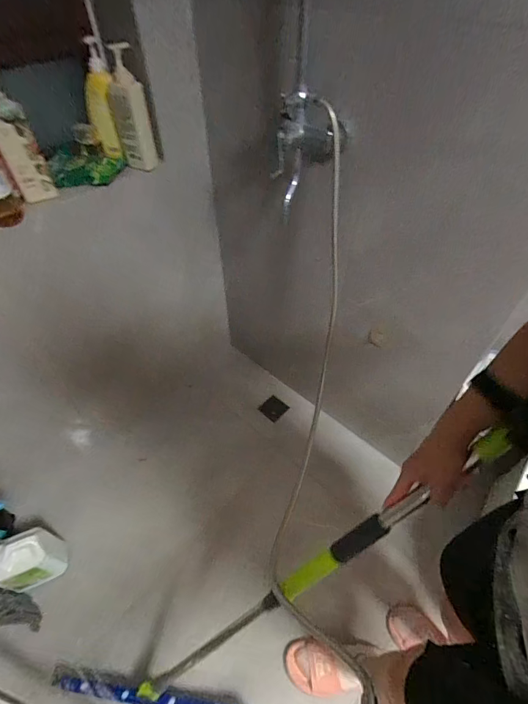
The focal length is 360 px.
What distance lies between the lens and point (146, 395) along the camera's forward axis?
5.018ft

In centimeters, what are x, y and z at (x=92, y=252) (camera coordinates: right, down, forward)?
(-59.1, -34.3, 122.6)

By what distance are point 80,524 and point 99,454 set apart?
250mm

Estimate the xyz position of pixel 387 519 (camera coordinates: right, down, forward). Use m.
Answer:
(0.188, 0.255, 0.540)

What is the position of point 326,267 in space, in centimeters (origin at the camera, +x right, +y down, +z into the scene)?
(21.3, -29.0, 121.9)

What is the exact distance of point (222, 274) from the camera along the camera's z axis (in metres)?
1.378

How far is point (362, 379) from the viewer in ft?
3.979

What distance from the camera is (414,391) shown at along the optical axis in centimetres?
115.2

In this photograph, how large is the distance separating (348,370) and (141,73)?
99.0 cm

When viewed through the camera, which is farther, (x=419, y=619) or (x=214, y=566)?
(x=214, y=566)

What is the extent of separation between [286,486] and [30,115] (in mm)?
1399

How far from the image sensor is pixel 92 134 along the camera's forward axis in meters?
0.967

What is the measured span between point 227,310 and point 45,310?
2.213 ft

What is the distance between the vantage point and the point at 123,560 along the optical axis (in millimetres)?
1233

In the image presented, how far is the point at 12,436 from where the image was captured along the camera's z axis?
46.09 inches

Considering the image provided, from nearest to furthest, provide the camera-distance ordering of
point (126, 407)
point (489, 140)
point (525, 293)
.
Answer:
point (489, 140) < point (525, 293) < point (126, 407)

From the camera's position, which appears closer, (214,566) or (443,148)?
(443,148)

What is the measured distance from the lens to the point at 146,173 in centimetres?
101.5

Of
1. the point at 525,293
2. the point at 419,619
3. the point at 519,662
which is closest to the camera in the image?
the point at 519,662

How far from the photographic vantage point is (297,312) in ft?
4.695

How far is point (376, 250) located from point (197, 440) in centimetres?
106.2

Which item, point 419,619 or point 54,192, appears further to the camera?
point 419,619

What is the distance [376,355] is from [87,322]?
3.503 ft
